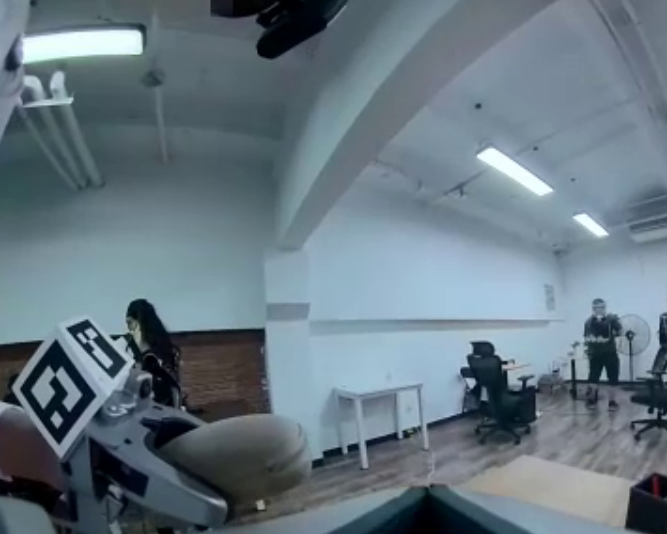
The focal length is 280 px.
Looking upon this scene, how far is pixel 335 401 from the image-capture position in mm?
2779

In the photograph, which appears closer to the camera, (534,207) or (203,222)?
(203,222)

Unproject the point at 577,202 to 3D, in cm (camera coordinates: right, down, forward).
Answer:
(375.0, -131.8, 356.7)

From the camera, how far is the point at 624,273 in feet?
11.571

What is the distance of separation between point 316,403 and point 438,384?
160.4 centimetres

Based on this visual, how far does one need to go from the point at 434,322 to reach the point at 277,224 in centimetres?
218.1

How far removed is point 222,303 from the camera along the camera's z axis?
8.666 ft

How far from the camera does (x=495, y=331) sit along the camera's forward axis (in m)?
3.761

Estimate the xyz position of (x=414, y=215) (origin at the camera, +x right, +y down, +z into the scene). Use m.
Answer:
(1.003, -0.694, 3.647)

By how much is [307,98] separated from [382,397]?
9.478 ft

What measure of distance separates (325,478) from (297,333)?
135.0cm

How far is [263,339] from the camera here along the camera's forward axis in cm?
275.4

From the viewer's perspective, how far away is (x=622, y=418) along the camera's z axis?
1835 millimetres

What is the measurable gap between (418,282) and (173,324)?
2612mm

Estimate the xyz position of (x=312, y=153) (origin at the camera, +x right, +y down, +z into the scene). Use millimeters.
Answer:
(-144, -692, 1820)

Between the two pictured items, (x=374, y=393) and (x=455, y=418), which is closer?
(x=374, y=393)

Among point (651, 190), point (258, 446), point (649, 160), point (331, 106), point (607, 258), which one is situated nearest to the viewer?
point (258, 446)

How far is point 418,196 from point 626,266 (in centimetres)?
422.8

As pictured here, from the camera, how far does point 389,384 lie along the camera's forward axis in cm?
270.3

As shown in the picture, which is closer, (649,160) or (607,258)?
(649,160)

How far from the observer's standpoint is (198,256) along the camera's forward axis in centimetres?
268.6

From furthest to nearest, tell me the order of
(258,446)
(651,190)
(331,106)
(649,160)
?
(651,190), (649,160), (331,106), (258,446)

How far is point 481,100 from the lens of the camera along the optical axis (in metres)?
2.344
